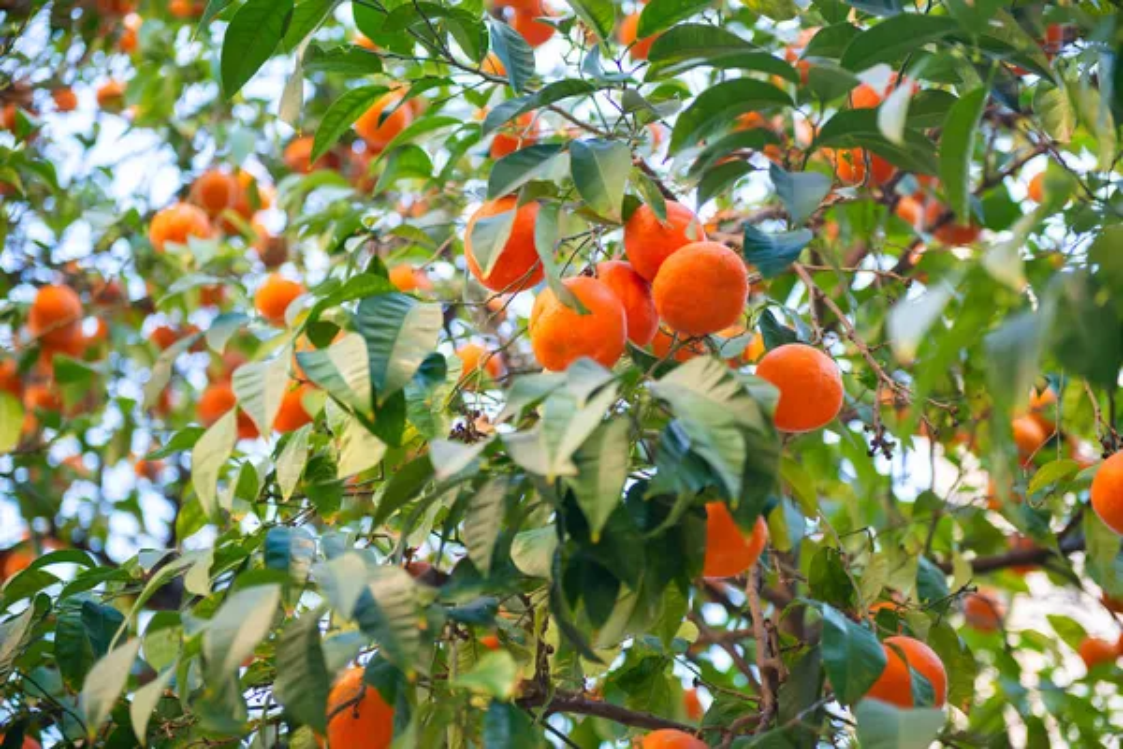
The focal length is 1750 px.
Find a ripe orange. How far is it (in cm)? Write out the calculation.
Position in the image: (577, 328)
Opposite edges: (530, 339), (624, 313)
Size in the image = √((624 − 530)² + (339 − 313)²) = 98 px
Actual size ≈ 6.8 cm
Distance = focal length × actual size / size in the image = 1750 × 6.8 / 98 = 121.4 cm
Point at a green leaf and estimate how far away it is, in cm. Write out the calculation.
Position in the image: (710, 53)
Opposite edges: (652, 47), (794, 68)
Size in the image = √((794 − 652)² + (68 − 47)²) = 144 px
Actual size ≈ 10.5 cm
Distance = focal length × actual size / size in the image = 1750 × 10.5 / 144 = 127.6 cm
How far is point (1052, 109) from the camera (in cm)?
154.9
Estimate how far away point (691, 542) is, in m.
1.18
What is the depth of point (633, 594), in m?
1.19
